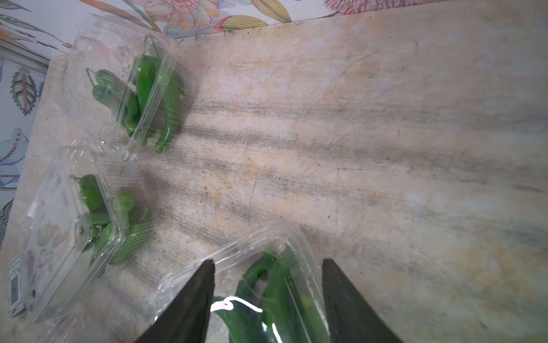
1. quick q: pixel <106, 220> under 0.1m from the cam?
No.
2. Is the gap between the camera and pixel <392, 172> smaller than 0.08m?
No.
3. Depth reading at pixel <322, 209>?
0.169m.
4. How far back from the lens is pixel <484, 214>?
0.129m.
